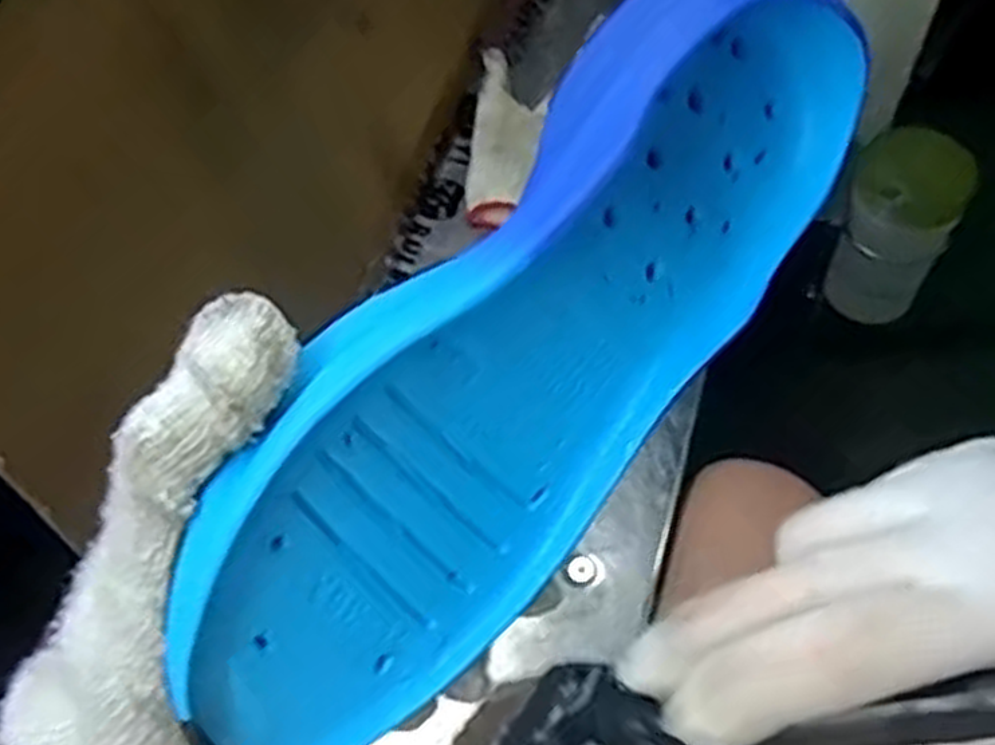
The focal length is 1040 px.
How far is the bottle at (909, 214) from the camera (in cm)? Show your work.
Opposite edges: (939, 131), (844, 317)
Actual size: about 15.0 cm
Size in the image = sqrt((939 - 844)^2 + (317 - 131)^2) = 209 px
Depth = focal length * actual size / size in the image = 1040 * 15.0 / 209 = 74.6 cm
